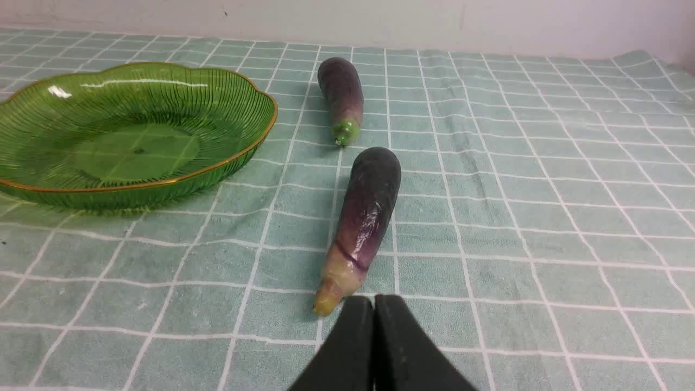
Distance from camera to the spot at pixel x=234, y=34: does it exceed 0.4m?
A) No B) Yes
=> B) Yes
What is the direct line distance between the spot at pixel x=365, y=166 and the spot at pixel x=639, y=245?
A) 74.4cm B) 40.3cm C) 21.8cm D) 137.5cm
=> C) 21.8cm
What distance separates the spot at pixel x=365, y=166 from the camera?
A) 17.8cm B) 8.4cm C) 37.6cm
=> C) 37.6cm
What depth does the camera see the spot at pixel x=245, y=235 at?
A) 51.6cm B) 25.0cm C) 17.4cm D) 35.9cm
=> D) 35.9cm
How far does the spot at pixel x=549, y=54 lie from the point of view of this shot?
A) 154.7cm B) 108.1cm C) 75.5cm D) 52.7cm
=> C) 75.5cm
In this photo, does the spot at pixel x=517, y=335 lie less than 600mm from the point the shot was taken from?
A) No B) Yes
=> B) Yes
